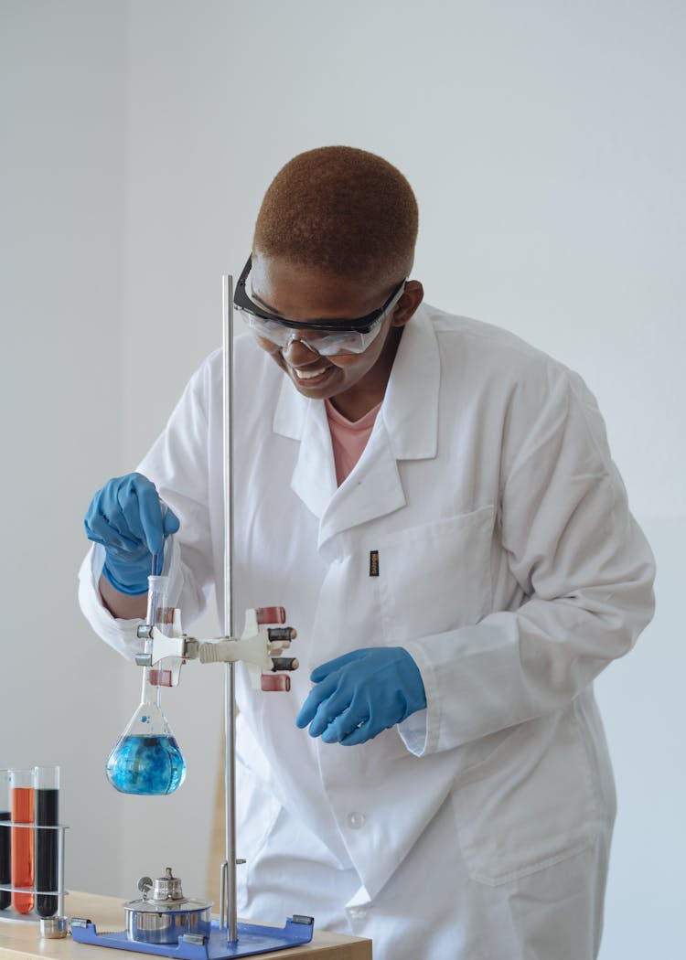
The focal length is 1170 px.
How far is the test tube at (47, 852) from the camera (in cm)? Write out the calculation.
Opposite edges: (47, 767), (47, 918)
Physical size ≈ 18.2 cm
Size in the image = 918 - 767 = 151 px
Depth = focal length · physical size / size in the image = 1170 · 18.2 / 151 = 141.0 cm
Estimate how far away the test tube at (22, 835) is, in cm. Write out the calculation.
Opposite edges: (23, 772), (22, 915)
Physical size ≈ 17.8 cm
Size in the image = √((23 - 22)² + (915 - 772)²) = 143 px
Depth = focal length · physical size / size in the image = 1170 · 17.8 / 143 = 145.6 cm
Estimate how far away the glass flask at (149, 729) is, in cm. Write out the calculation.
Opposite edges: (151, 575), (150, 796)
Physical size ≈ 24.2 cm
Size in the image = √((151 - 150)² + (796 - 575)²) = 221 px
Depth = focal length · physical size / size in the image = 1170 · 24.2 / 221 = 128.1 cm
